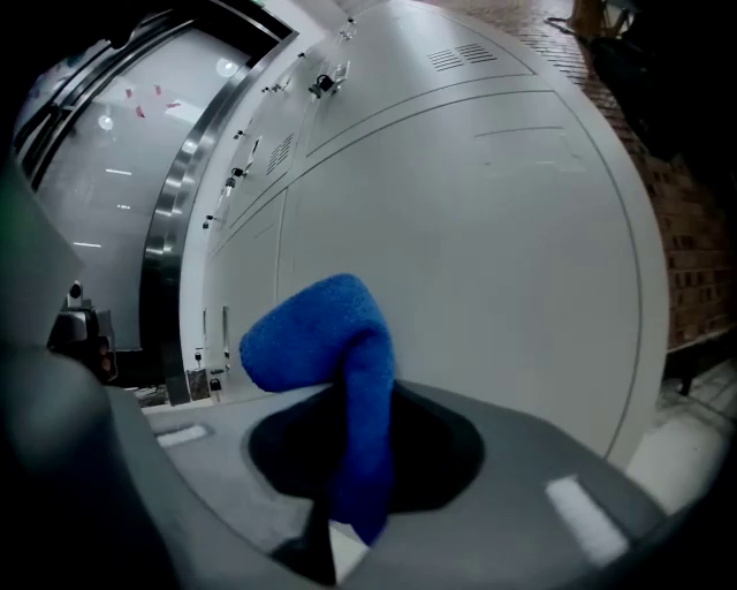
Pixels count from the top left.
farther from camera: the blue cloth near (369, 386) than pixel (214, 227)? nope
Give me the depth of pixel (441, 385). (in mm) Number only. 92
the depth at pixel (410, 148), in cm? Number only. 11.0
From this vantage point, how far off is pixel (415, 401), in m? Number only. 0.074
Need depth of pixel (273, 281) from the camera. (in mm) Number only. 191
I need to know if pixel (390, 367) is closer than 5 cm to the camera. nope
